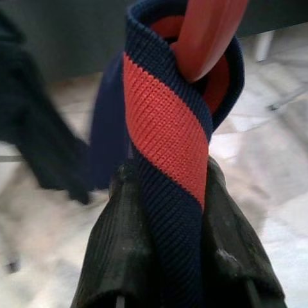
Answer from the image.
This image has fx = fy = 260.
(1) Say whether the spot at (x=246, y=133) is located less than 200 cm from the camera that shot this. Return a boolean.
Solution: true
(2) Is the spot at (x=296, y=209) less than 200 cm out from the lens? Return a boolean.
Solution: true
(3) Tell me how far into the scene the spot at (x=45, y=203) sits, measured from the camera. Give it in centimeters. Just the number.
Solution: 88.6
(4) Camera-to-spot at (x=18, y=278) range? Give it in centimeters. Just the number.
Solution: 76.7
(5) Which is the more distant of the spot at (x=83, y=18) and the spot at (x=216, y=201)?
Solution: spot at (x=83, y=18)
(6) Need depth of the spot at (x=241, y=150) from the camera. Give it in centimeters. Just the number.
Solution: 98.5
